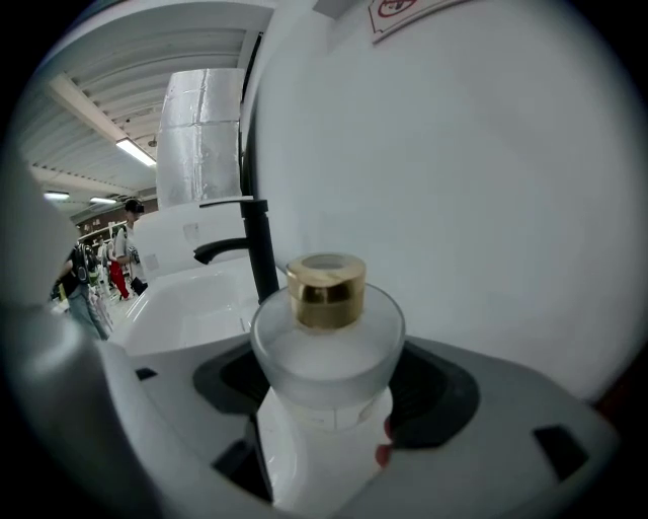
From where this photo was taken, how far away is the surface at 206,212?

18.2 inches

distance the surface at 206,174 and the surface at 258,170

8.6 inches

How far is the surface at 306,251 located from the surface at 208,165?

23.2 inches

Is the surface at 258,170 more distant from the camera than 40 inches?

no

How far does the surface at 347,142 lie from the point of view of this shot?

6.3 inches

